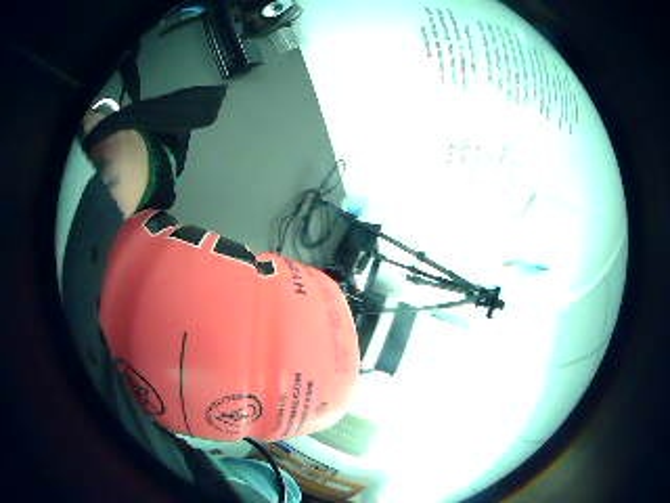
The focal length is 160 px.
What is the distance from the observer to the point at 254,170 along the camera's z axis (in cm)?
27.4

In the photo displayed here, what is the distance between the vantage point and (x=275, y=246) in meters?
0.368

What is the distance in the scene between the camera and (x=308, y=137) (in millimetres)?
374

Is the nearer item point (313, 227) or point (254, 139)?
point (254, 139)

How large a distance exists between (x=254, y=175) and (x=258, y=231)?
119 mm

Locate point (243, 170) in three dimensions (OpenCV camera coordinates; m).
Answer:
(-0.183, -0.136, 0.255)

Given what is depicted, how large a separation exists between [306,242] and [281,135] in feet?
0.971

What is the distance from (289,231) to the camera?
40.2 cm

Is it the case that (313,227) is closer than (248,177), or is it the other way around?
(248,177)

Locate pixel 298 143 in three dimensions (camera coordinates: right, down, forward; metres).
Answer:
(-0.105, -0.250, 0.351)

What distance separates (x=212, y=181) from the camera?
21.0cm

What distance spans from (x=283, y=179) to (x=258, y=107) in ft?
0.558

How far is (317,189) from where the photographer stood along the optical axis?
0.457m

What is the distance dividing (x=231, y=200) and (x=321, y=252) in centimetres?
34.5

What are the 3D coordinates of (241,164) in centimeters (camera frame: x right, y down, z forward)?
(-18.4, -14.6, 24.7)

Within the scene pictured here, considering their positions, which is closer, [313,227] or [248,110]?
[248,110]

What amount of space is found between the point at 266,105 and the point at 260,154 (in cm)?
11.0

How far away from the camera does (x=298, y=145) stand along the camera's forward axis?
1.157ft

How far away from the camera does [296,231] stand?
16.61 inches

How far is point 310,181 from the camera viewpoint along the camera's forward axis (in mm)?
427

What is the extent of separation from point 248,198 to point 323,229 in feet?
0.932
